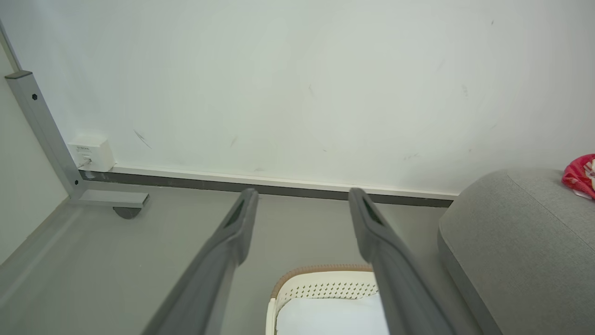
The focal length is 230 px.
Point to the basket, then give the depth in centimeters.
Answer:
(320, 284), 46.2 centimeters

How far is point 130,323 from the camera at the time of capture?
44.0 centimetres

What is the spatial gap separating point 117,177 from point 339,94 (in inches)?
29.16

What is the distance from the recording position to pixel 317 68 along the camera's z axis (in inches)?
22.47

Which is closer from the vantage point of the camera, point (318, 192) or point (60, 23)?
point (60, 23)

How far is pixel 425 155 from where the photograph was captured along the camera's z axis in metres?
0.741

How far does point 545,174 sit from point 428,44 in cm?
39.7

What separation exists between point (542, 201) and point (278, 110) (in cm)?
61.6

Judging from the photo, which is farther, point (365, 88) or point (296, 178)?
point (296, 178)

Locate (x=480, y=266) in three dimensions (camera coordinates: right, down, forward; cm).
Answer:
(40.6, 19.8, 48.9)

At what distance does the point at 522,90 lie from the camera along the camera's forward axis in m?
0.620

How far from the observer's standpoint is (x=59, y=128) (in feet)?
2.053

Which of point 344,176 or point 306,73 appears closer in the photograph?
point 306,73

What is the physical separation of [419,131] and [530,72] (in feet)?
1.071

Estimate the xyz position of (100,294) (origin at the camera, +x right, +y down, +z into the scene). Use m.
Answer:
(-0.432, 0.257, 0.473)

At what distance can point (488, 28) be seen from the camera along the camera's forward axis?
52.7 cm

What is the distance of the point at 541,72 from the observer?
0.590 metres

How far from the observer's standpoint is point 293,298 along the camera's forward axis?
1.515ft

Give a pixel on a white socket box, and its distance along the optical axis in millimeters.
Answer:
(90, 155), 633 millimeters
